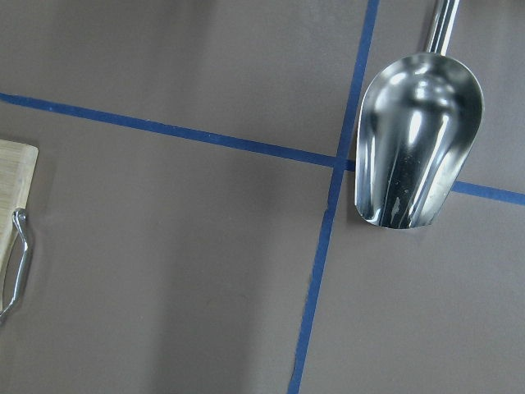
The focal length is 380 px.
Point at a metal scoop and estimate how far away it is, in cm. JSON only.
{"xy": [417, 148], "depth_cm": 32.3}
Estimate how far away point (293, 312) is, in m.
0.347
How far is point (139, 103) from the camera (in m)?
0.368
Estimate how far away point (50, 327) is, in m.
0.361
